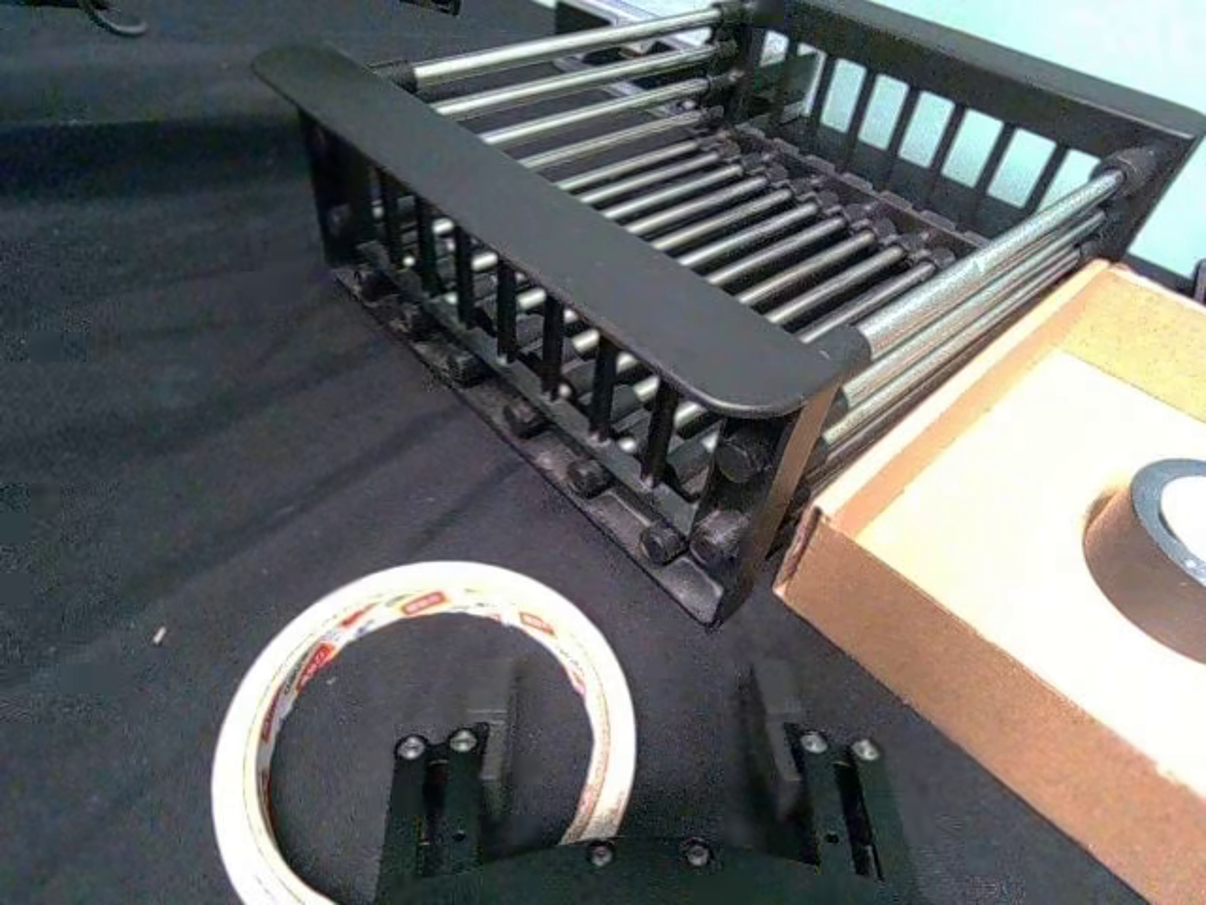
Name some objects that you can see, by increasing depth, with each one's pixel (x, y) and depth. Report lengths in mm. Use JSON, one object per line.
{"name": "white tape roll", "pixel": [240, 777], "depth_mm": 156}
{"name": "brown tape roll", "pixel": [1137, 549], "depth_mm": 208}
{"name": "cardboard box", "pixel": [946, 560], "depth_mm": 226}
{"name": "black dish rack", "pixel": [692, 266], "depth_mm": 312}

